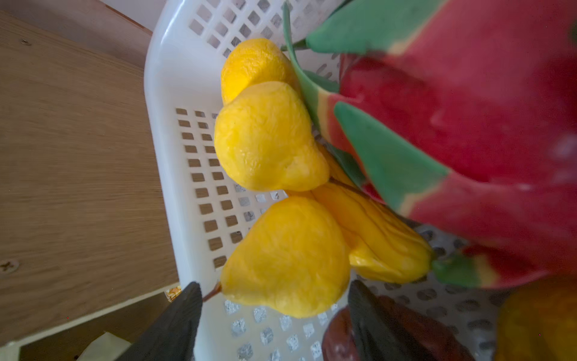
Input: Give the horizontal offset in the image from the fingertips to the small yellow fruit at (257,63).
Output: left 0.01m
Input: displacement to the white fruit basket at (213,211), fingertip origin, gripper axes
Output: left 0.04m; up 0.01m; forward 0.04m
Input: Figure out if the end effector must move up or down in its own image frame to point at the small yellow fruit at (257,63).
Output: up
Input: Determine the axial distance between the fingertips and the small yellow fruit at (257,63).
Output: about 0.08m
